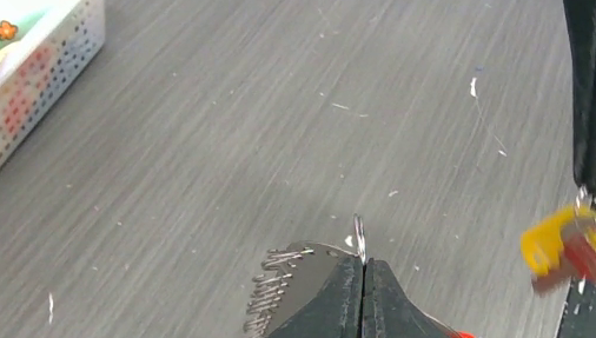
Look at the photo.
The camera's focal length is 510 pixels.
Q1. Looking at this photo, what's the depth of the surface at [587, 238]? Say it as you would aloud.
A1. fifteen centimetres

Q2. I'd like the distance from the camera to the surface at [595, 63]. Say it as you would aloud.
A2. fourteen centimetres

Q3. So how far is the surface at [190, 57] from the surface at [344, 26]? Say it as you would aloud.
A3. eighteen centimetres

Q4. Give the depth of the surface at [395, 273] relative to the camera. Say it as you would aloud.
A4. forty-two centimetres

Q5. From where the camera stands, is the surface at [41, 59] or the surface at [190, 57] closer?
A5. the surface at [41, 59]

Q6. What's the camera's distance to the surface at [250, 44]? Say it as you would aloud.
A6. fifty-eight centimetres

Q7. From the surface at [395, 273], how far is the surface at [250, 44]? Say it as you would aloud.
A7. thirty-one centimetres

